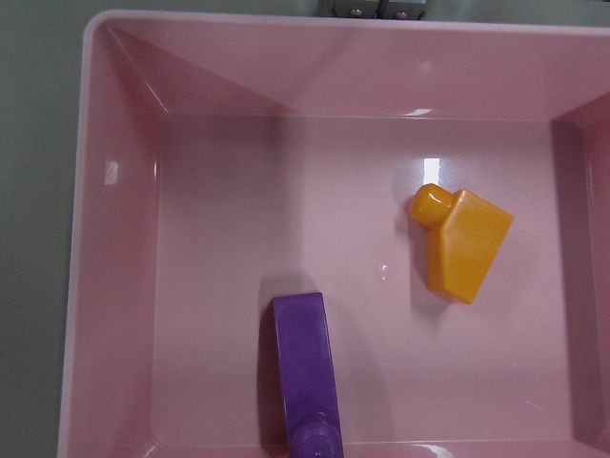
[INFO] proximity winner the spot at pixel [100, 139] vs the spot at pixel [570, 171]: spot at pixel [100, 139]
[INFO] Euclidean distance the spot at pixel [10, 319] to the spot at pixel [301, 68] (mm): 246
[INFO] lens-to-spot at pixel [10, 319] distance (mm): 290
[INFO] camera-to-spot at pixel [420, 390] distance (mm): 295
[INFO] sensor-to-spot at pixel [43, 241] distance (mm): 297
